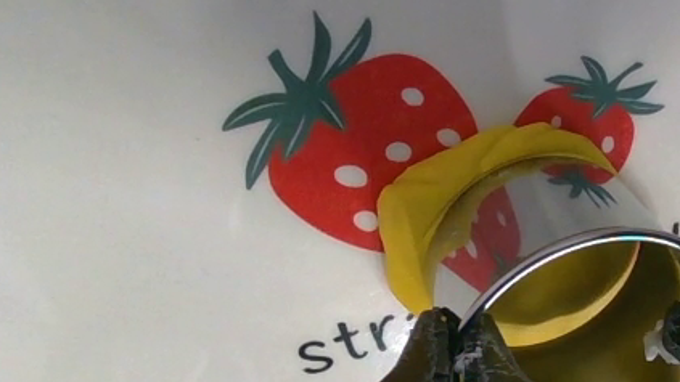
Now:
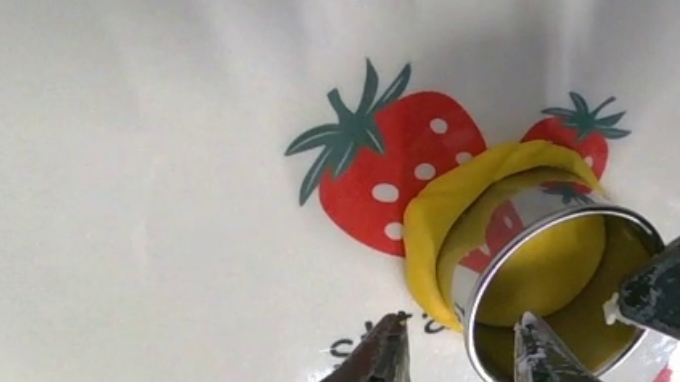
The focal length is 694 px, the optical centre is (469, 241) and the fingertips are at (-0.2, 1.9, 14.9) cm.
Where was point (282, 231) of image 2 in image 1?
[229, 217]
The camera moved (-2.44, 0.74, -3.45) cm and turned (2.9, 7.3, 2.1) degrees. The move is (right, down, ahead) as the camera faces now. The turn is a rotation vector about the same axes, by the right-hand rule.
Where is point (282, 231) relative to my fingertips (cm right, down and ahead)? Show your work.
Match in image 1: (229, 217)
Lens distortion: small
Corrected for the turn = (229, 217) rotated by (-2.9, -7.3, -2.1) degrees = (125, 263)
Shift in x = 125 - 282 = -157 px
Pixels from centre = 125 - 469 = -344 px
Depth = (focal length × move right - pixels from centre × move ahead) / shift = (694 × (-2.44) - (-344) × (-3.45)) / (-157) = (-1693.36 - 1186.8) / (-157) = -2880.16 / (-157) = 18.3 cm
Right of the camera = (x - centre x) × depth / focal length = (282 - 469) × 18.3 / 694 = -4.9 cm
Down from the camera = (y - centre y) × depth / focal length = (231 - 241) × 18.3 / 694 = -0.3 cm
From the fingertips = (right, down, depth) - fingertips = (-4.9, -0.3, 18.3) - (-0.2, 1.9, 14.9) = (-4.7, -2.2, 3.4) cm
If I closed now, would that point be between the fingertips? no
